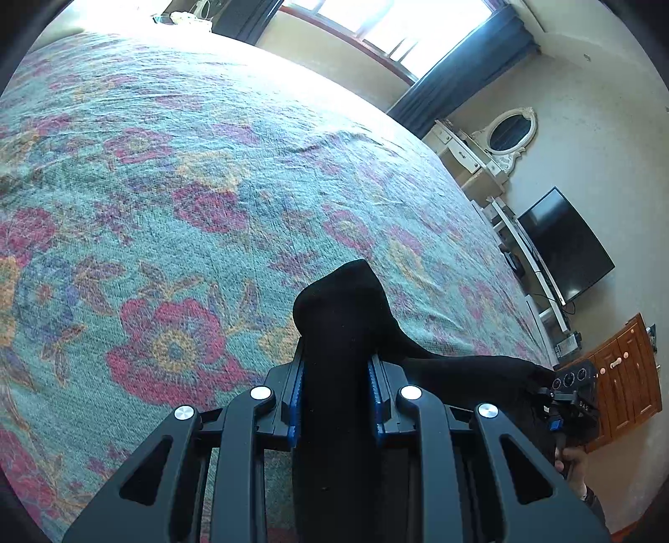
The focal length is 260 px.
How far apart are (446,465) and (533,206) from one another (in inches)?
92.60

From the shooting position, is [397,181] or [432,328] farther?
[397,181]

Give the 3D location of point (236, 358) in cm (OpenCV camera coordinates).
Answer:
(-5.6, 4.5, 13.3)

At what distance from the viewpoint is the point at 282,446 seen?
0.063 metres

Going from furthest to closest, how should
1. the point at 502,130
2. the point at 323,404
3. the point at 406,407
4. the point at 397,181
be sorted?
the point at 502,130 > the point at 397,181 > the point at 323,404 > the point at 406,407

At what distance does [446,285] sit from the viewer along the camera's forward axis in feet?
1.157

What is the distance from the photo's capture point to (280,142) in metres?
0.304

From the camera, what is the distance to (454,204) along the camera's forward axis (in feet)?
2.519

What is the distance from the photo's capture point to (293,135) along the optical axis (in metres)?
0.339

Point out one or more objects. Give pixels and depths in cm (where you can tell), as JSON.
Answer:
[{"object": "cloth", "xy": [481, 365]}, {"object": "teal floral spread", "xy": [209, 188], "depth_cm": 18.9}, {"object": "TV", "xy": [565, 246]}, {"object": "black pants", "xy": [341, 317], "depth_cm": 11.6}, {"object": "wooden cabinet", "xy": [627, 376]}]

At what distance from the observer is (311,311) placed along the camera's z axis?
119mm

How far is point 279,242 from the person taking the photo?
20.4cm

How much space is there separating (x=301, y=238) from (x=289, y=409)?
0.168 metres

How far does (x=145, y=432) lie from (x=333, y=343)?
10.5cm

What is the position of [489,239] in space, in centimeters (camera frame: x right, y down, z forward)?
(61.8, -16.2, 87.2)

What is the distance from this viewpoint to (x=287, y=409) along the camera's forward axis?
7.4cm

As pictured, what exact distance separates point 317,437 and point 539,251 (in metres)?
2.145

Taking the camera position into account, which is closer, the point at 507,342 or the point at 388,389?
the point at 388,389
